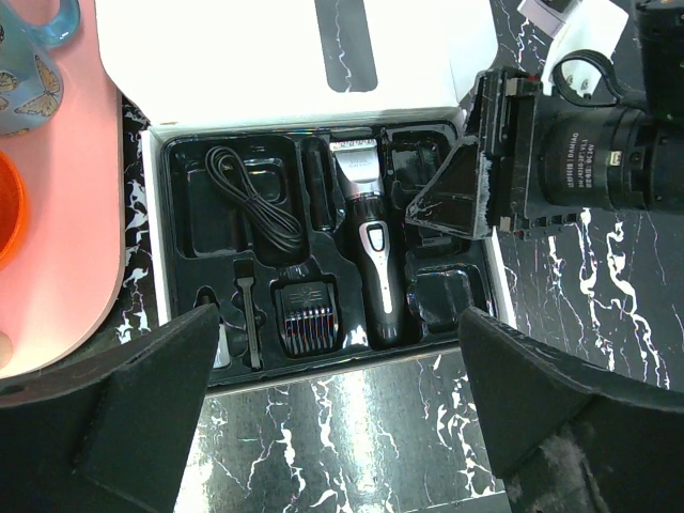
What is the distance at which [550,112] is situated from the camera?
238 mm

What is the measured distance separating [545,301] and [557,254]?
52 millimetres

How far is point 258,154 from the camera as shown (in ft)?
1.130

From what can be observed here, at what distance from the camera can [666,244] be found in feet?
1.495

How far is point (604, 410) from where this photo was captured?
6.7cm

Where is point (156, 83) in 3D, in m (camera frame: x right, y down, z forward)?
(-0.138, -0.130, 0.305)

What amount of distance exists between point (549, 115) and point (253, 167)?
0.727 feet

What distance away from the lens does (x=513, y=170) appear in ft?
0.832

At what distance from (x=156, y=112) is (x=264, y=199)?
103 millimetres

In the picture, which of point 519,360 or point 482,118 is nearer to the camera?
point 519,360

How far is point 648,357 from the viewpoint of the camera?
0.428 metres

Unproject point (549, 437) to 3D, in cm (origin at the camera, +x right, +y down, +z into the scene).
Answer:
(4.2, 3.6, 8.5)

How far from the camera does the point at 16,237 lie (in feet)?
0.996

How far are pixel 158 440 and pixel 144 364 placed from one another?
0.022 meters

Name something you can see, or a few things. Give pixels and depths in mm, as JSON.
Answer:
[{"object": "clipper", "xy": [374, 267], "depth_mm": 339}, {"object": "moulded tray", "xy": [192, 241], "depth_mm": 332}]

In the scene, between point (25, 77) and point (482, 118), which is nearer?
point (482, 118)

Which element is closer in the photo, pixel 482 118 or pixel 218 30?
pixel 482 118

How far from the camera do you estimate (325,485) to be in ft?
1.153
